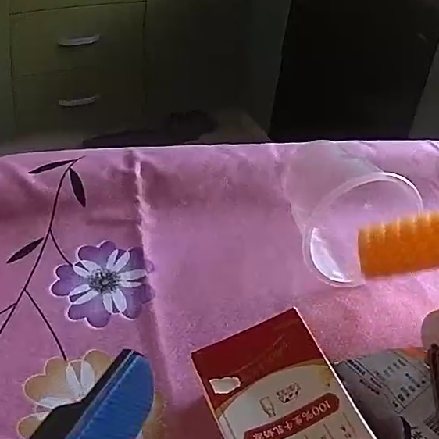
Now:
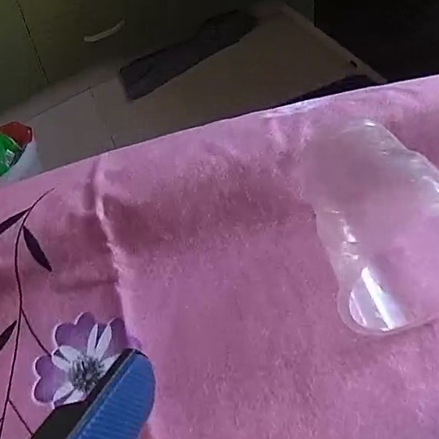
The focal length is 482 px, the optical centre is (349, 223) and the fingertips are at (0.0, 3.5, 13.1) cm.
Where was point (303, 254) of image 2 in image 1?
[284, 232]
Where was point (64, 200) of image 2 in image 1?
[107, 159]
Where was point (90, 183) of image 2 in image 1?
[129, 153]
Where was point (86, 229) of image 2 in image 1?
[123, 181]
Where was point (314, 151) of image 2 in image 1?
[299, 167]
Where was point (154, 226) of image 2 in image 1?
[175, 192]
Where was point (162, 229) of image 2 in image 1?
[181, 196]
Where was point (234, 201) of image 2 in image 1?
[238, 188]
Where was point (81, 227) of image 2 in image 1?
[120, 179]
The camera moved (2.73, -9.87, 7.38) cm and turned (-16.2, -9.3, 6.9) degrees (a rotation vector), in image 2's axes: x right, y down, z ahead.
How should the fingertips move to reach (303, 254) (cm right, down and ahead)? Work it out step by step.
Match in image 1: (284, 232)
Lens distortion: small
With the camera's turn undone = (284, 232) rotated by (16.2, 9.3, -6.9) degrees = (355, 97)
Shift in y = 97 - 254 = -157 px
Pixels from centre = 97 - 223 = -126 px
Depth = (focal length × move down - pixels from centre × move ahead) / shift = (482 × (-9.87) - (-126) × 7.38) / (-157) = (-4757.34 - (-929.88)) / (-157) = -3827.46 / (-157) = 24.4 cm
Right of the camera = (x - centre x) × depth / focal length = (303 - 349) × 24.4 / 482 = -2.3 cm
Down from the camera = (y - centre y) × depth / focal length = (254 - 223) × 24.4 / 482 = 1.6 cm
Offset = (right, down, depth) - fingertips = (-2.3, 1.6, 24.4) - (0.0, 3.5, 13.1) = (-2.3, -1.9, 11.3) cm
Would the fingertips close on that exact spot? no
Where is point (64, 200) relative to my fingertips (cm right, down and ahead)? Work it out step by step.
Match in image 1: (107, 159)
Lens distortion: noticeable, but triangulation still works here
With the camera's turn undone = (107, 159) rotated by (16.2, 9.3, -6.9) degrees = (171, 47)
Shift in y = 47 - 200 = -153 px
Pixels from centre = 47 - 223 = -176 px
Depth = (focal length × move down - pixels from centre × move ahead) / shift = (482 × (-9.87) - (-176) × 7.38) / (-153) = (-4757.34 - (-1298.88)) / (-153) = -3458.46 / (-153) = 22.6 cm
Right of the camera ≈ -15.3 cm
Down from the camera ≈ -1.2 cm
Offset = (right, down, depth) - fingertips = (-15.3, -1.2, 22.6) - (0.0, 3.5, 13.1) = (-15.3, -4.7, 9.5) cm
Would the fingertips close on that exact spot? no
